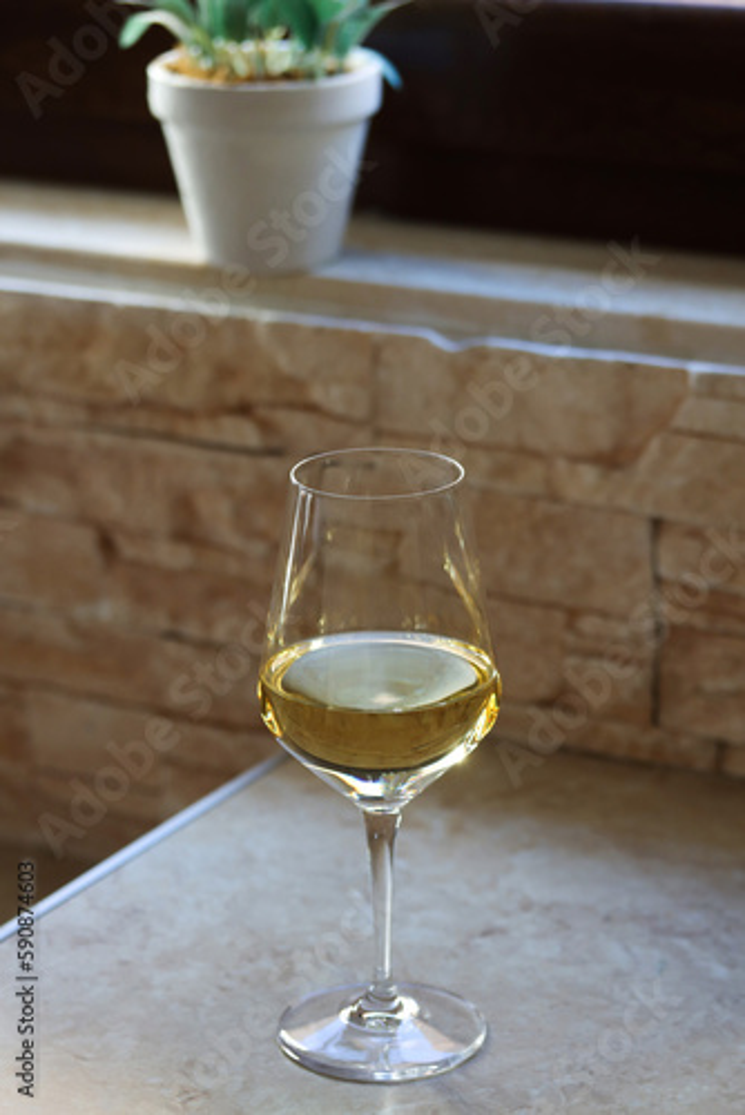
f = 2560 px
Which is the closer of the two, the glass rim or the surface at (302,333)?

The glass rim

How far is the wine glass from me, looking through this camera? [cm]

Roughly 89.5 cm

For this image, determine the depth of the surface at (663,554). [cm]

Roughly 118.4 cm

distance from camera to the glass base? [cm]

Roughly 96.9 cm

